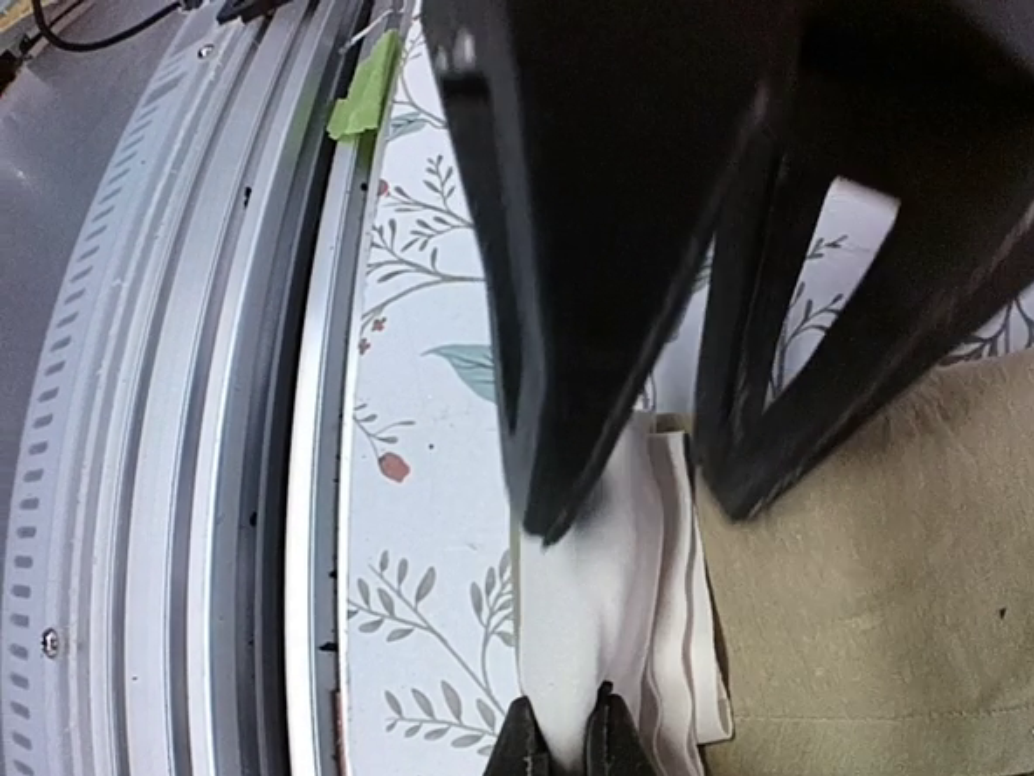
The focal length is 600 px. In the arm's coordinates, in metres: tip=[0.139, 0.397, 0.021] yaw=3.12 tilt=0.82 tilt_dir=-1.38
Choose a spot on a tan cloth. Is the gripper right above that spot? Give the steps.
Tan cloth: at (917, 607)
Going straight down, the gripper lands at: (569, 720)
Offset right in the picture: about 0.064 m
Offset up in the picture: about 0.014 m
Picture right, in the arm's axes = (cos(yaw), sin(yaw)) = (cos(3.12), sin(3.12)) = (-1.000, 0.022)
Picture up, in the arm's axes = (-sin(yaw), cos(yaw)) = (-0.022, -1.000)
Move = offset right * picture right + offset up * picture up = 0.064 * (-1.000, 0.022) + 0.014 * (-0.022, -1.000) = (-0.064, -0.013) m
New position = tip + move = (0.139, 0.397) + (-0.064, -0.013) = (0.075, 0.384) m
Length of the move = sqrt((-0.064)^2 + (-0.013)^2) = 0.065 m
Lined up (within 0.02 m)? 0.065 >= 0.02, so no
